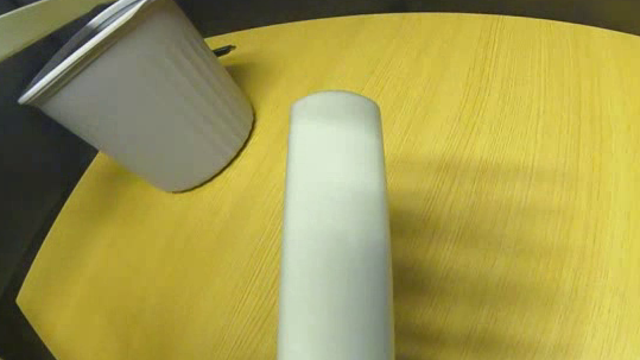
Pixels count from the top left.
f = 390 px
What's the spatial distance between the bin at [143, 98] and the wooden table at [575, 226]?
[a] 0.21m
[b] 0.41m
b
What's the spatial distance between the spot at pixel [166, 128] and the small broom at [334, 251]?
[a] 0.19m
[b] 0.33m
b
What's the spatial distance between the spot at pixel [509, 43] and the spot at pixel [89, 277]?
[a] 0.66m
[b] 0.15m
[c] 0.32m
[d] 0.08m
a
What's the spatial distance between the spot at pixel [233, 117] and the spot at pixel [122, 271]?
[a] 0.18m
[b] 0.26m
b
What's the spatial distance between the spot at pixel [528, 92] and the spot at pixel [457, 69]?
[a] 0.30m
[b] 0.54m
[c] 0.16m
[d] 0.09m
d
Depth to the small broom at [334, 251], please.
[a] 0.18m
[b] 0.10m
b
Which sits further from the lens, the bin at [143, 98] or the wooden table at [575, 226]?
[a] the wooden table
[b] the bin
b
